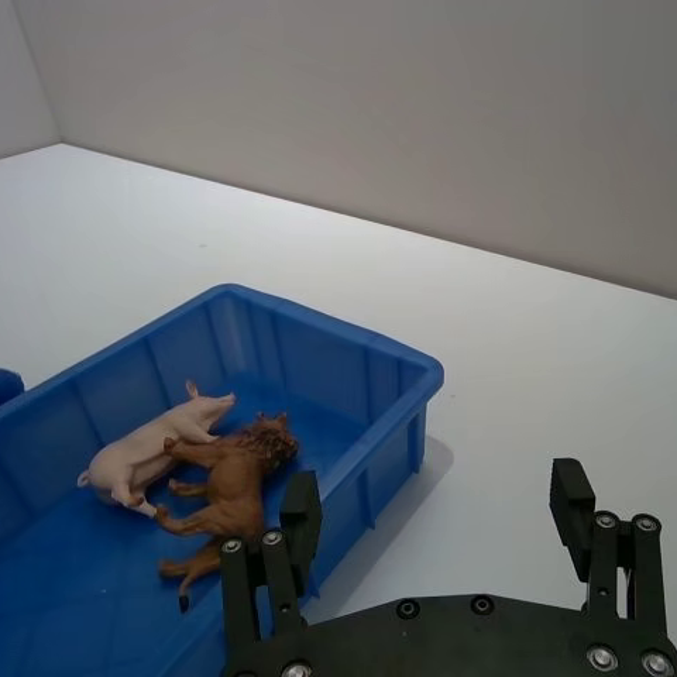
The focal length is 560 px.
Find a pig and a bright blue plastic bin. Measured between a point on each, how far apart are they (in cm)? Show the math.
Pig: at (131, 461), depth ≈ 30.1 cm
Bright blue plastic bin: at (69, 595), depth ≈ 27.1 cm
Offset across the image ≈ 6.2 cm
Depth offset = 30.1 − 27.1 = 3.0 cm
Straight-line distance = √(offset across the image² + depth offset²) = √(6.2² + 3.0²) = 6.9 cm
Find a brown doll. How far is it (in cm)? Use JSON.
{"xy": [239, 459], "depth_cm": 31.6}
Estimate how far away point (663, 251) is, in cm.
50.2
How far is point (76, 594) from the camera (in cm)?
27.2
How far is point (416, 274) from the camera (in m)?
0.539
